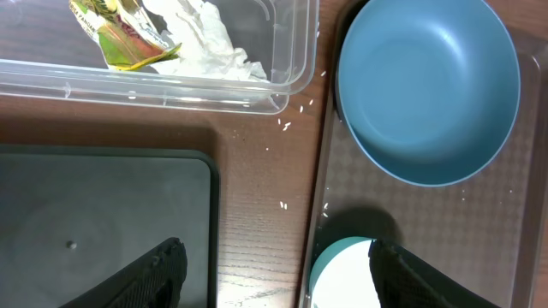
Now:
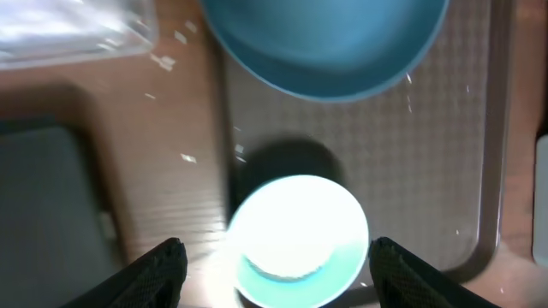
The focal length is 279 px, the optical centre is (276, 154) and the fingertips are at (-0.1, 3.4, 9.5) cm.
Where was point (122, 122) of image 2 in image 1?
[240, 164]
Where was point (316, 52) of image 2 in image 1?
[403, 142]
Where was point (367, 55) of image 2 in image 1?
[439, 151]
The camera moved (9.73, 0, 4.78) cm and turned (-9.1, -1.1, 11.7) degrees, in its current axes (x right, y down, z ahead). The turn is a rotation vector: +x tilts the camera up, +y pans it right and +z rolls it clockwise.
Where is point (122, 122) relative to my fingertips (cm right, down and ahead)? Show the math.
In image 1: (240, 164)
Lens distortion: small
Without the rotation = (240, 164) rotated by (9.1, 1.1, -11.7) degrees = (243, 126)
Shift in x = 243 - 122 = 121 px
Pixels from centre = 243 - 276 = -33 px
Depth = (focal length * move right - pixels from centre * move ahead) / shift = (279 * 9.73 - (-33) * 4.78) / 121 = (2714.67 - (-157.74)) / 121 = 2872.41 / 121 = 23.7 cm
Right of the camera = (x - centre x) * depth / focal length = (122 - 276) * 23.7 / 279 = -13.1 cm
Down from the camera = (y - centre y) * depth / focal length = (122 - 154) * 23.7 / 279 = -2.7 cm
From the fingertips = (right, down, depth) - fingertips = (-13.1, -2.7, 23.7) - (-0.1, 3.4, 9.5) = (-13.0, -6.1, 14.2) cm
Would the fingertips close on that exact spot? no
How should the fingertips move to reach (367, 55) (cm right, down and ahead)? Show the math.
In image 1: (439, 151)
Lens distortion: small
Without the rotation = (439, 151) rotated by (9.1, 1.1, -11.7) degrees = (442, 71)
Shift in x = 442 - 367 = 75 px
Pixels from centre = 442 - 276 = 166 px
Depth = (focal length * move right - pixels from centre * move ahead) / shift = (279 * 9.73 - 166 * 4.78) / 75 = (2714.67 - 793.48) / 75 = 1921.19 / 75 = 25.6 cm
Right of the camera ~ 8.5 cm
Down from the camera ~ -9.1 cm
From the fingertips = (right, down, depth) - fingertips = (8.5, -9.1, 25.6) - (-0.1, 3.4, 9.5) = (8.6, -12.5, 16.1) cm
Would the fingertips close on that exact spot? no
